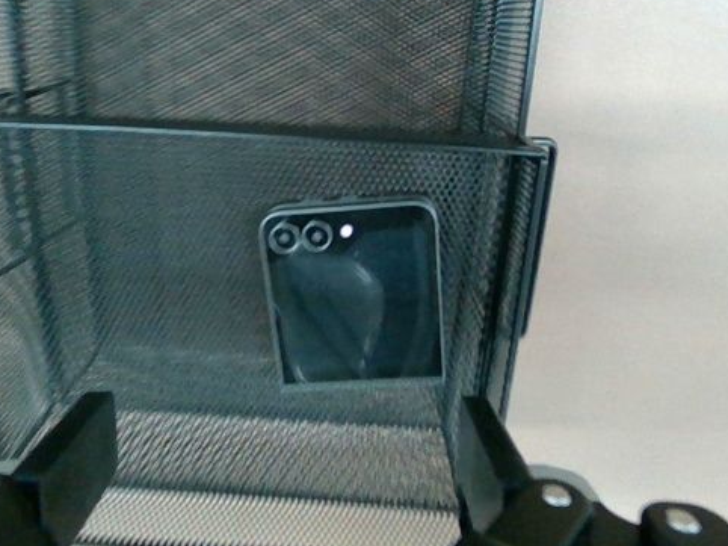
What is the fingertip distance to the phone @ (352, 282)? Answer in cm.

My estimate: 8.4cm.

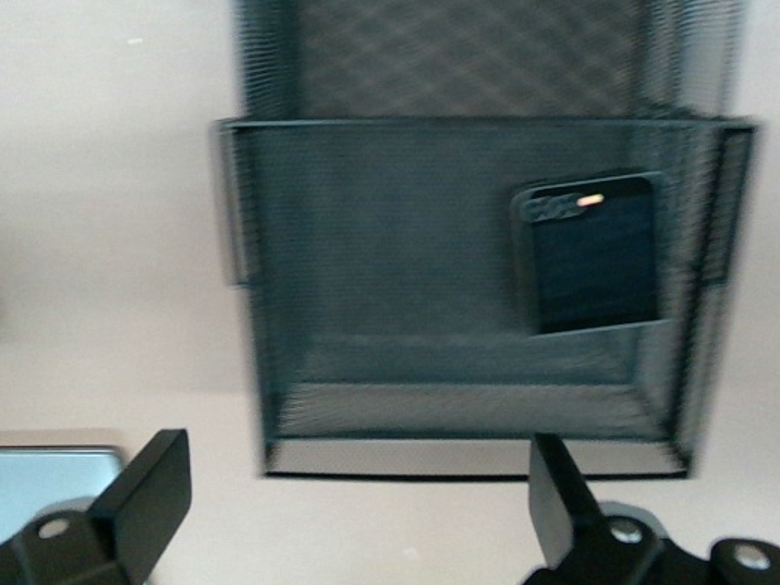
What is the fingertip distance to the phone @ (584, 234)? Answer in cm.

My estimate: 17.4cm.

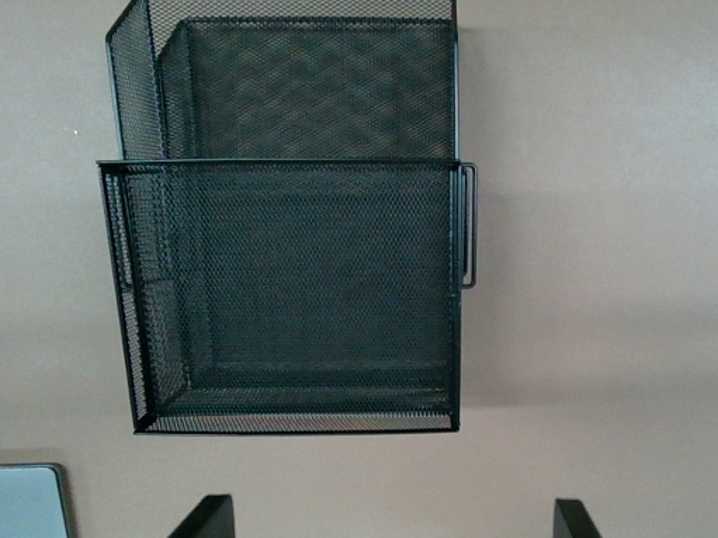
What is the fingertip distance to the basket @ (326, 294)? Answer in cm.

My estimate: 38.6cm.

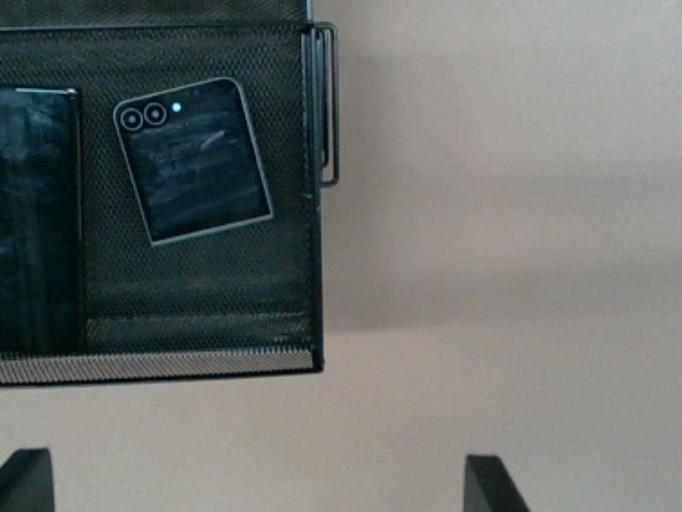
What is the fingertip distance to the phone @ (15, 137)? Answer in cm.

My estimate: 28.5cm.

